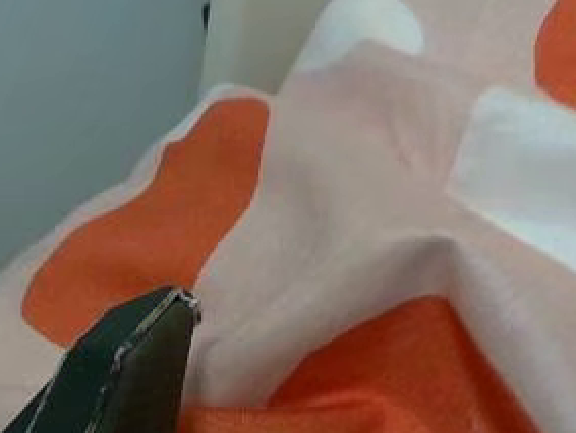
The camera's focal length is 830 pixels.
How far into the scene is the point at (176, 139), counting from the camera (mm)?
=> 185 millimeters
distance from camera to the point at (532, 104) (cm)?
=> 13.2 centimeters
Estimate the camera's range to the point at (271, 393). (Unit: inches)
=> 4.7 inches
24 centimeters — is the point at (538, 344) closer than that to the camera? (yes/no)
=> yes
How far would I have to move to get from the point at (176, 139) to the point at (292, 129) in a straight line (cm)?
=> 3.6 centimeters
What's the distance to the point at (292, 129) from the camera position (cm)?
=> 15.9 centimeters
